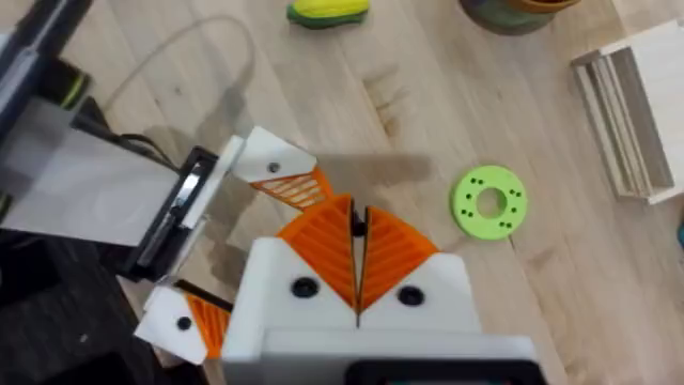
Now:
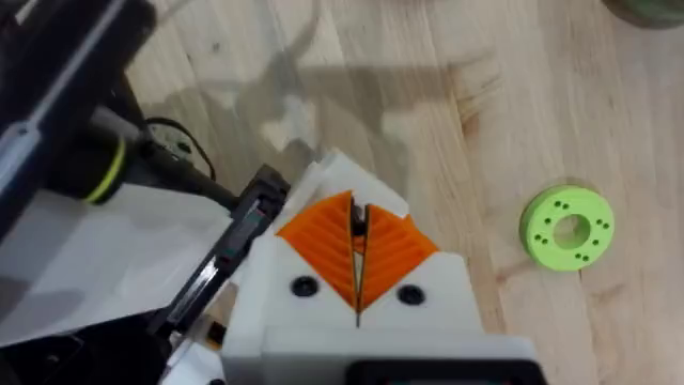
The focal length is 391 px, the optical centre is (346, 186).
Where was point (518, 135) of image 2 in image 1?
[431, 129]
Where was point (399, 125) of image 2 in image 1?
[332, 134]
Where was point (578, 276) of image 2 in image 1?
[510, 245]
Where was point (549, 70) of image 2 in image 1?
[444, 75]
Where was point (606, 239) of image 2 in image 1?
[522, 205]
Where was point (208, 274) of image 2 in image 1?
[162, 216]
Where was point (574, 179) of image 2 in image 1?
[485, 160]
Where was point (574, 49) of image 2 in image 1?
[460, 58]
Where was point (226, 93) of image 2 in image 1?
[187, 124]
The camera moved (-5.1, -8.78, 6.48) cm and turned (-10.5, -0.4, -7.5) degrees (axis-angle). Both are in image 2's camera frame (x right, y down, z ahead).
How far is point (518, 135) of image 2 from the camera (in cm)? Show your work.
Same point in image 1: (431, 129)
Lens distortion: small
Without the rotation = (431, 129) rotated by (10.5, 0.4, 7.5) degrees = (449, 66)
Parallax in x = 449 - 518 = -69 px
Pixels from centre = 449 - 346 = 103 px
Depth = (focal length * move right - pixels from centre * move ahead) / parallax = (391 * (-5.1) - 103 * 6.48) / (-69) = (-1994.1 - 667.44) / (-69) = -2661.54 / (-69) = 38.6 cm
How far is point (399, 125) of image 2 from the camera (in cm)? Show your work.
Same point in image 1: (332, 134)
Lens distortion: small
Without the rotation = (332, 134) rotated by (10.5, 0.4, 7.5) degrees = (346, 57)
Parallax in y = 57 - 125 = -68 px
Pixels from centre = 57 - 186 = -129 px
Depth = (focal length * move down - pixels from centre * move ahead) / parallax = (391 * (-8.78) - (-129) * 6.48) / (-68) = (-3432.98 - (-835.92)) / (-68) = -2597.06 / (-68) = 38.2 cm
